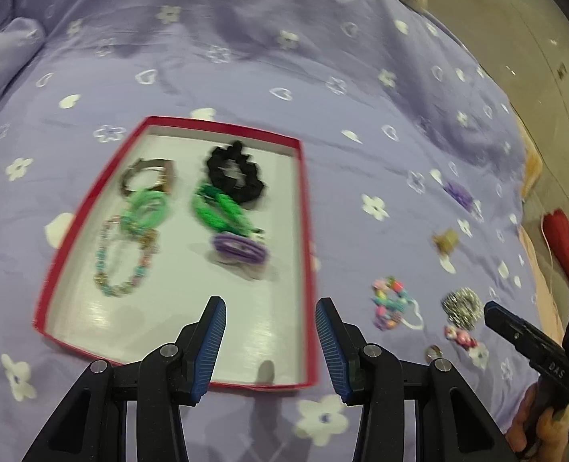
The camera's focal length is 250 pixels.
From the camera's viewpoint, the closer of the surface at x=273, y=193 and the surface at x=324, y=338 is the surface at x=324, y=338.
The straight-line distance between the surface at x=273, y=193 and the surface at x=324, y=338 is 20.4cm.
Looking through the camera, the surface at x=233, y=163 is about 27.5cm away.
